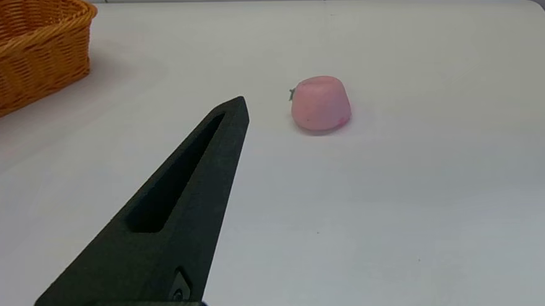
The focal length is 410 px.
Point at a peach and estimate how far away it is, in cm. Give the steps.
Pixel: (320, 103)
Edge pixels: (291, 112), (348, 98)
Span in the image = sqrt((348 - 291)^2 + (112 - 98)^2) = 59 px
Real span: about 6.4 cm
Distance from the camera = focal length * real span / span in the image = 410 * 6.4 / 59 = 44.5 cm
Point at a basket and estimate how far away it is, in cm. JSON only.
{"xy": [15, 41], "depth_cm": 45.8}
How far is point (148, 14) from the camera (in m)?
0.691
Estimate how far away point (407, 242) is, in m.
0.339
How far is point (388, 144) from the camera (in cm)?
42.7
